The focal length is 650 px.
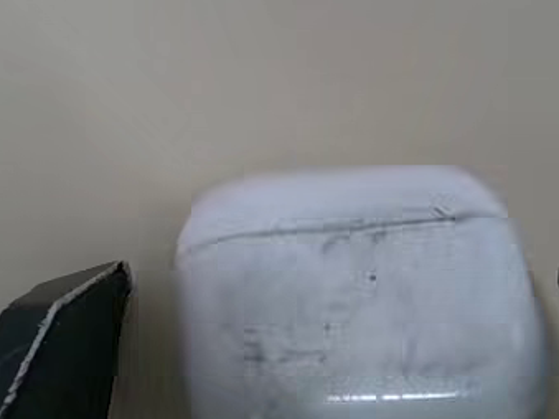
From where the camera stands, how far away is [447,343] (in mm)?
81

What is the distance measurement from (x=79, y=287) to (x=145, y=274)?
0.02 m

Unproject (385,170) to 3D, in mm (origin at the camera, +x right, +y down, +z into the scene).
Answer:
(16, -6, 102)

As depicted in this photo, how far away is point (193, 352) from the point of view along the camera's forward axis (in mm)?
84

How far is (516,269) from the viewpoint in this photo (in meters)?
0.09

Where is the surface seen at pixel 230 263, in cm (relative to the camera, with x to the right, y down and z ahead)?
(-0.7, 0.7, 8.5)

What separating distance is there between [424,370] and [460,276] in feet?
0.05

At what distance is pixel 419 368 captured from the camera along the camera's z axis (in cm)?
8.0

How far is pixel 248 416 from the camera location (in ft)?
0.26

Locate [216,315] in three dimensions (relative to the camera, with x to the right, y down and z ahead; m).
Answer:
(-0.008, 0.014, 0.083)

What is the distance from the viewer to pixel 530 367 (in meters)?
0.08

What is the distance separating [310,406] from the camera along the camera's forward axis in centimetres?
7.8

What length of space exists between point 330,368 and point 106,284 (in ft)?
0.11

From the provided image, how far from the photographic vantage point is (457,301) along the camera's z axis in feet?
0.28

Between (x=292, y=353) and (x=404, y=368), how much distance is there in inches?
0.56

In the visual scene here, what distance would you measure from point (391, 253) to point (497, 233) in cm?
1.9

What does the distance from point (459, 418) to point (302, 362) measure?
0.02 metres

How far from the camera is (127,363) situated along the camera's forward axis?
3.73 inches
